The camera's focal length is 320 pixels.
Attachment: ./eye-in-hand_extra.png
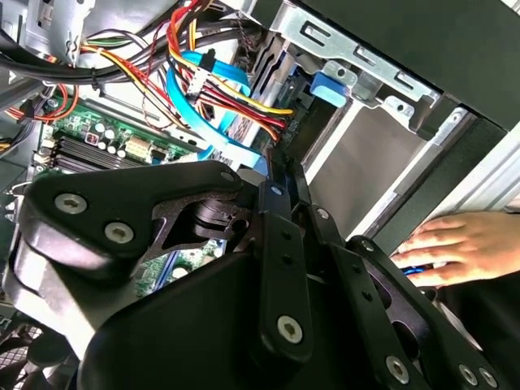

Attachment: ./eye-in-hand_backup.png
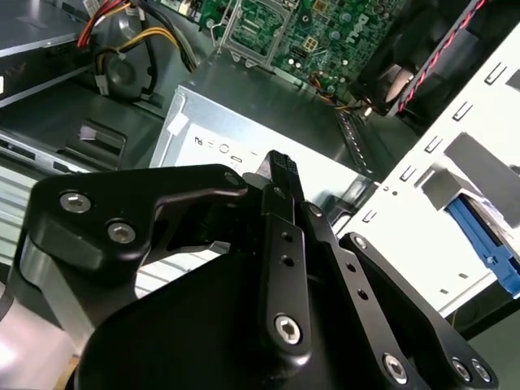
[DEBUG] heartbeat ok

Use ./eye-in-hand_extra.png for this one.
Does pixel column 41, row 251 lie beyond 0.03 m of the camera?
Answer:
Yes
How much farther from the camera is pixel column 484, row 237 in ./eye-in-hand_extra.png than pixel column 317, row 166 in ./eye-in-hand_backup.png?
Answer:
0.174 m
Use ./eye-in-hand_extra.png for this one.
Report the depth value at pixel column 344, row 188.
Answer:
About 0.254 m
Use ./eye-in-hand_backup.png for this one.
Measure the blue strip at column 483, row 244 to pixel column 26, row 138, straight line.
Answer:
About 0.388 m
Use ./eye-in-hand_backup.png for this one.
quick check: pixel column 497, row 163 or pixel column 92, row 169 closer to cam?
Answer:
Pixel column 92, row 169
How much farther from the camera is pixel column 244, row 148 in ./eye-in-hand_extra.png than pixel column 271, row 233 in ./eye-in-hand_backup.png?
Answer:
0.073 m
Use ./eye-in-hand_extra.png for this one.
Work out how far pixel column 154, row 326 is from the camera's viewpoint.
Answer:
About 0.061 m
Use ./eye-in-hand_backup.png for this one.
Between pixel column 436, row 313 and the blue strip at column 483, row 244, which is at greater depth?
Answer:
The blue strip at column 483, row 244
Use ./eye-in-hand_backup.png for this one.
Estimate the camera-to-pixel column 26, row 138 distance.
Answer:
About 0.212 m
